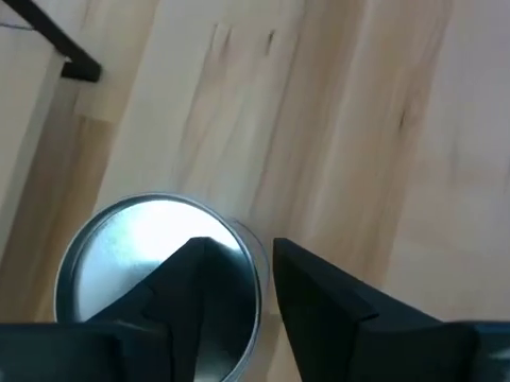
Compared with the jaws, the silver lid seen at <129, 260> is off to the left.
